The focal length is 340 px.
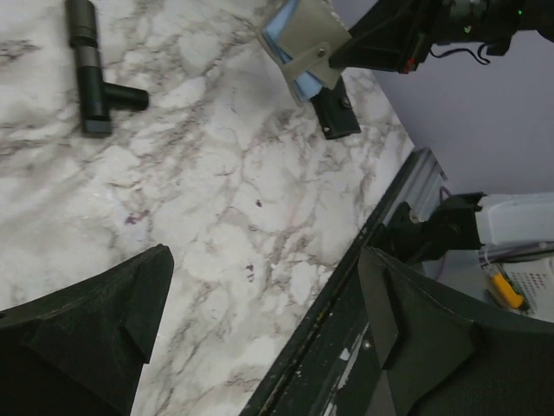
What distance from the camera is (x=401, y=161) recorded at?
0.678m

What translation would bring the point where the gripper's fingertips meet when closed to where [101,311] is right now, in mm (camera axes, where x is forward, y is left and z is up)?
(-58, 42, -8)

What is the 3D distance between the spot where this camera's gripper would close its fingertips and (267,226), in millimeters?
261

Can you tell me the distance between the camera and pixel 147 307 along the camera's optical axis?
0.122 m

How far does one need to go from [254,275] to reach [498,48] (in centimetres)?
38.0

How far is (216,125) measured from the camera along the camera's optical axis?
1.313 ft

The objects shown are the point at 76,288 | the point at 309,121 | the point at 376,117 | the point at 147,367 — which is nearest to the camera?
the point at 76,288

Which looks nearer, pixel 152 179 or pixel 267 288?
pixel 152 179

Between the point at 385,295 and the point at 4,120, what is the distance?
12.24 inches

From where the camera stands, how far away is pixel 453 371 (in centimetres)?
7.1

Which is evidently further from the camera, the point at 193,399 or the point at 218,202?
the point at 218,202

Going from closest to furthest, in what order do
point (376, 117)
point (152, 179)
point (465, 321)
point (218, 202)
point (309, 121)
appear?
point (465, 321)
point (152, 179)
point (218, 202)
point (309, 121)
point (376, 117)

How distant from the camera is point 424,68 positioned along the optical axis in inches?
26.41

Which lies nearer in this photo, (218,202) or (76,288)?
(76,288)

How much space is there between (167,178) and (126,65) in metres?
0.125

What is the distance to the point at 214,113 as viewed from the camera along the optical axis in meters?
0.402

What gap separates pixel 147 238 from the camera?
0.313m

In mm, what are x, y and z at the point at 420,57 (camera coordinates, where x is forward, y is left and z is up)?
(371, -155, 170)

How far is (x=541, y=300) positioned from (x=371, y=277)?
0.968m

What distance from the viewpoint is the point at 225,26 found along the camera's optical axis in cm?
45.3

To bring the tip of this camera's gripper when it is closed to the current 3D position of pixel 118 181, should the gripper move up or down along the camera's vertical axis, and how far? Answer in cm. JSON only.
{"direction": "up", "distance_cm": 4.7}

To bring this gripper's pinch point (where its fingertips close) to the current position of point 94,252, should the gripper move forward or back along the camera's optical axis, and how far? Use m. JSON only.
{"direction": "forward", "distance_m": 0.133}

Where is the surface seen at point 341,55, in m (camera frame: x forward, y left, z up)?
(0.376, -0.069, 0.174)

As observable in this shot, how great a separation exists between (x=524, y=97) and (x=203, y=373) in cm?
69.4

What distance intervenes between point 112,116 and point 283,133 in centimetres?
22.4

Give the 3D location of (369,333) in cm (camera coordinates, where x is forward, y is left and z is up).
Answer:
(47.2, -12.5, -16.9)

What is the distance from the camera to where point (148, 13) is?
37.8cm
